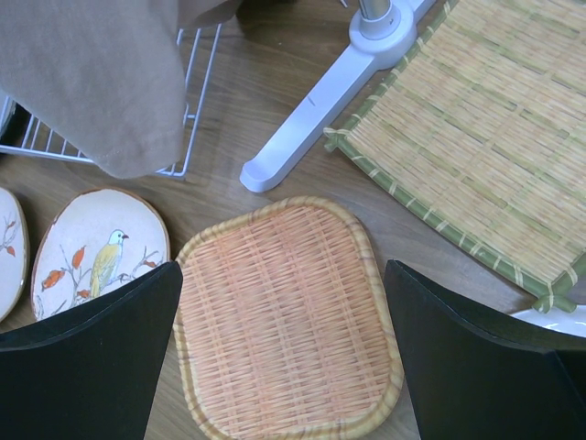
Can you say whether the gripper must move left to come in line with the bird plate located at (108,237), which is not moving? Answer yes or no. Answer: Yes.
Compared to the orange woven plate located at (287,350), does the bird plate located at (108,237) lie to the left or the right in this wrist-camera image? Answer: left
If the gripper moves 7 cm forward, will its fingertips overshoot the bird plate located at (108,237)? Answer yes or no. Answer: No.
Is the bird plate located at (108,237) down or up from the orange woven plate located at (287,350), going by the image? Answer: up
